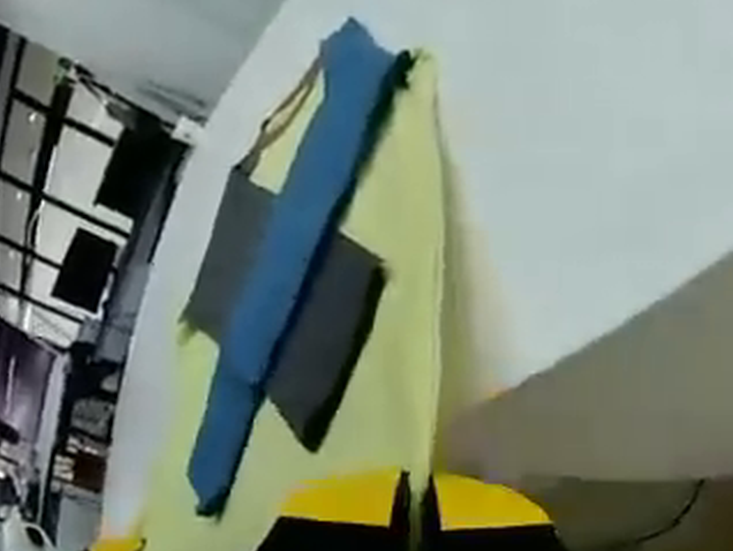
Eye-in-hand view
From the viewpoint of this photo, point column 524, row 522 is 8.2 centimeters away.
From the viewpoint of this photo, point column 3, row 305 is 515.8 centimeters away.
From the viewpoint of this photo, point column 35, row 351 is 90.5 centimeters away.
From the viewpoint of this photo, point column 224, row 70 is 264.5 centimeters away.
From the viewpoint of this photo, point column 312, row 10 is 71.8 centimeters away.
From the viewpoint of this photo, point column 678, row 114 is 12.0 centimeters away.
